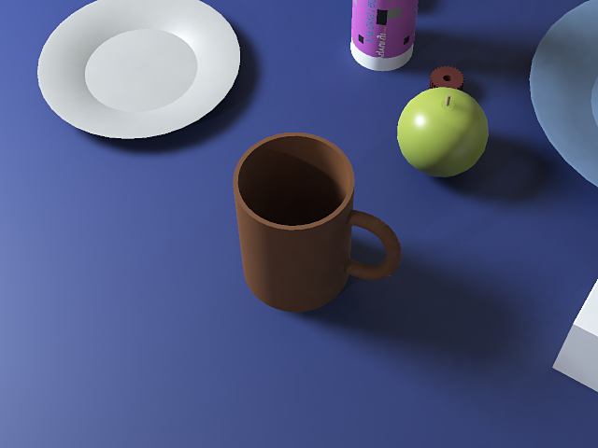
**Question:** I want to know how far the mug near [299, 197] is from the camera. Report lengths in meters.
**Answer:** 0.665 m

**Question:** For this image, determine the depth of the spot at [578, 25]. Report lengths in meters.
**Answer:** 0.778 m

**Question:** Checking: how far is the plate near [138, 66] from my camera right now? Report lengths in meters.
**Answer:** 0.778 m

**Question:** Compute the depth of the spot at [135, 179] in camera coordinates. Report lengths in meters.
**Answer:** 0.718 m

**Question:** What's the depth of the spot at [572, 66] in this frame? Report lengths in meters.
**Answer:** 0.761 m

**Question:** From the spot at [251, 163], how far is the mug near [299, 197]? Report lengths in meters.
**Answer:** 0.065 m

